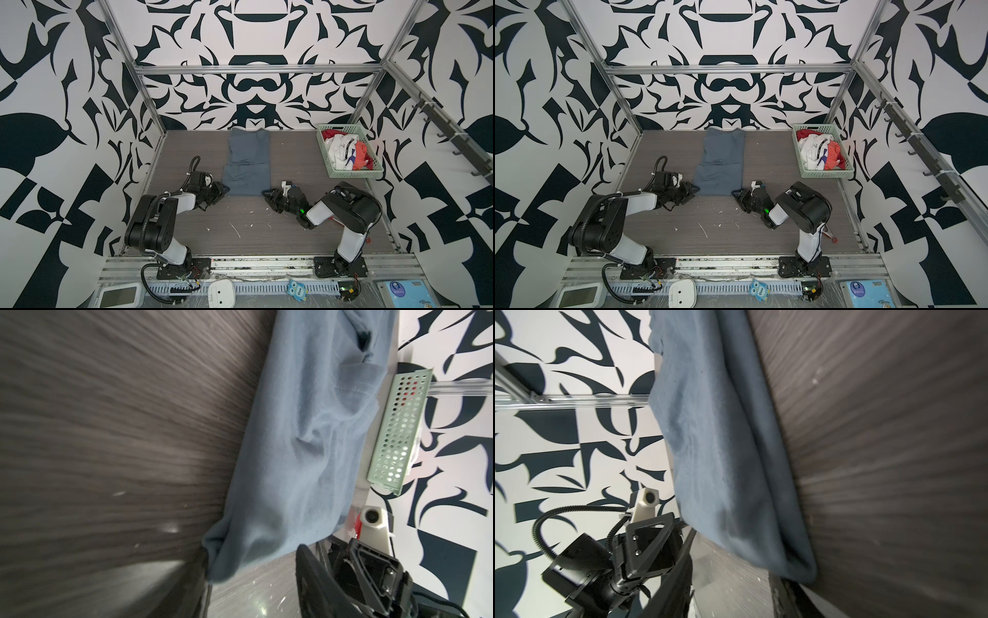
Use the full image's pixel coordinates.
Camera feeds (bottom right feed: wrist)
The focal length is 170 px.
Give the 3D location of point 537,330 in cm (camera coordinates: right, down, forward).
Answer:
(-46.0, -30.1, 40.7)

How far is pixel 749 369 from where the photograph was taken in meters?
0.071

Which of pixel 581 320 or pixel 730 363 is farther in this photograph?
pixel 581 320

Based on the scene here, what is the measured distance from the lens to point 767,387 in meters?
0.070

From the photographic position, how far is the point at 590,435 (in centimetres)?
63.8

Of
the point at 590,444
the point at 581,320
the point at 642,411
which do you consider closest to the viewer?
the point at 581,320

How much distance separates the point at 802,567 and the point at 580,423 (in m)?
0.835

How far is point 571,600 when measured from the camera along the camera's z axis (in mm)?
242

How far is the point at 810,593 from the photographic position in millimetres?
74

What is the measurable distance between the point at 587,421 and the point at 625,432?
0.128 m

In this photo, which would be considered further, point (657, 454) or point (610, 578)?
point (657, 454)

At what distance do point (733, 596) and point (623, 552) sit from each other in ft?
0.532

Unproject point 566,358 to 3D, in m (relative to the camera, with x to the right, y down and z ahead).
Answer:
(-0.467, -0.284, 0.486)

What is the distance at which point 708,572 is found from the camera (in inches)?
11.06

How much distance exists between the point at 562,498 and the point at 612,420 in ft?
0.990

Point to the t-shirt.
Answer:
(716,443)

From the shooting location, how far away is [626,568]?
0.733 ft

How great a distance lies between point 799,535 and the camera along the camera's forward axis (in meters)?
0.070
